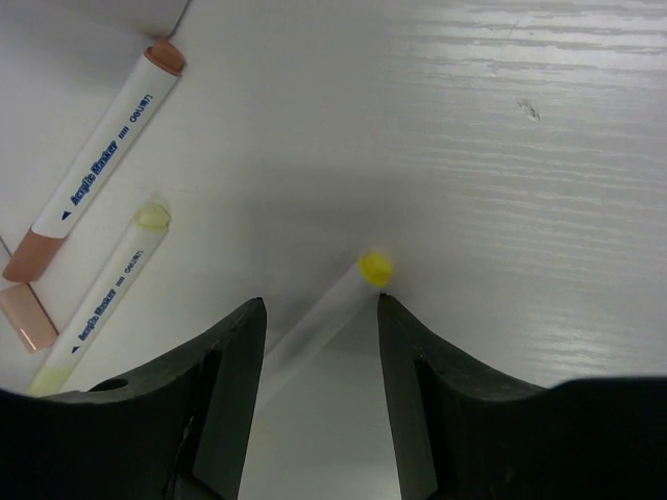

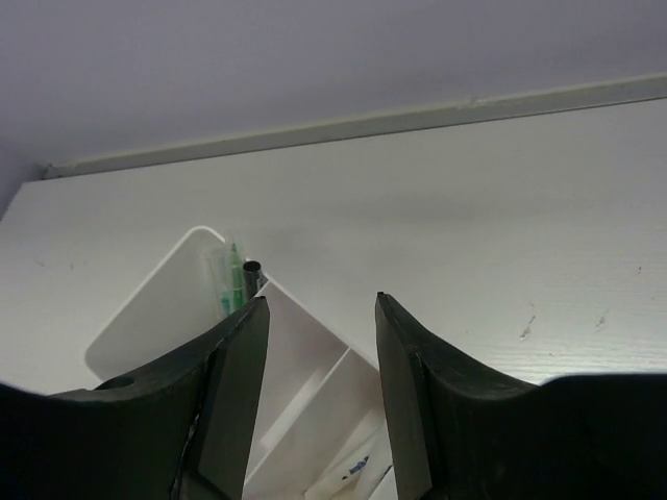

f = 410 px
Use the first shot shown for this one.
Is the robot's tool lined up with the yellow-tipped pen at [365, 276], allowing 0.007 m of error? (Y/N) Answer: N
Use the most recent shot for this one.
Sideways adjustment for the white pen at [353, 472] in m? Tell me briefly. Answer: Estimate: 0.015 m to the right.
